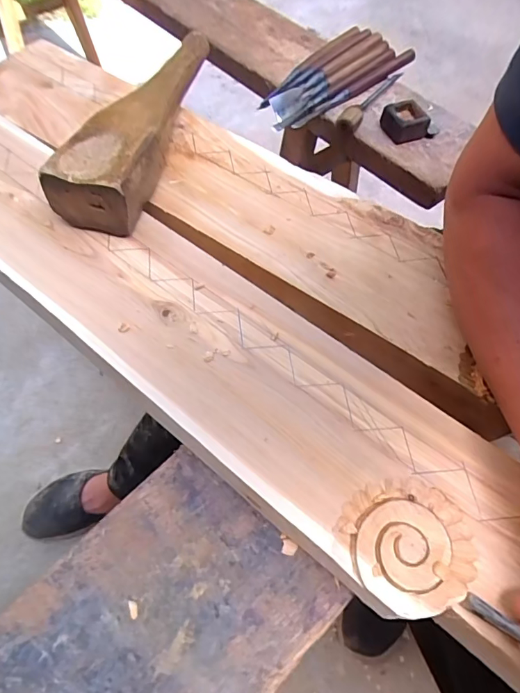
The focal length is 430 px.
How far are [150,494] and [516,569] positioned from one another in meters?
0.225

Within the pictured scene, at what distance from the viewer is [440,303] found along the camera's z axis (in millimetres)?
328

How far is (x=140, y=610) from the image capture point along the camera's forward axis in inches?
10.35

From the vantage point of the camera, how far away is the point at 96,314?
30.3cm

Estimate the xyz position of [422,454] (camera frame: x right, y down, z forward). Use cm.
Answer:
(10.0, 6.6, 26.4)

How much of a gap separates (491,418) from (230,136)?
1.090ft

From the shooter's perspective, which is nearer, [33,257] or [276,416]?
[276,416]

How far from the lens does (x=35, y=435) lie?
852 mm

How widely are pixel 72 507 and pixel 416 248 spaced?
677mm

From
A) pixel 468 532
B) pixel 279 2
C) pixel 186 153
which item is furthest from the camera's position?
pixel 279 2

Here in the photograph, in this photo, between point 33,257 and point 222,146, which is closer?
point 33,257

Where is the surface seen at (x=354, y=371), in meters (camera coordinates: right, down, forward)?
(0.064, 0.017, 0.289)

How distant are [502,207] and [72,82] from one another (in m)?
0.429

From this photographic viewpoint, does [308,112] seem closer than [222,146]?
No

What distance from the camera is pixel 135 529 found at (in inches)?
11.22

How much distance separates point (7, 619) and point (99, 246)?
10.05 inches

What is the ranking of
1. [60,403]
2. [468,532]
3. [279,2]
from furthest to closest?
1. [279,2]
2. [60,403]
3. [468,532]

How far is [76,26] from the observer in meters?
1.320

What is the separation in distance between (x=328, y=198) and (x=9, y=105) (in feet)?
1.088

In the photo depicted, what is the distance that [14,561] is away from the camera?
74.7cm

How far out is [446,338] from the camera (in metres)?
0.313

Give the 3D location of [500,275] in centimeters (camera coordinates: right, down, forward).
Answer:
(14.6, -4.3, 26.0)

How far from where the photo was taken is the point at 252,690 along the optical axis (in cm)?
24.8
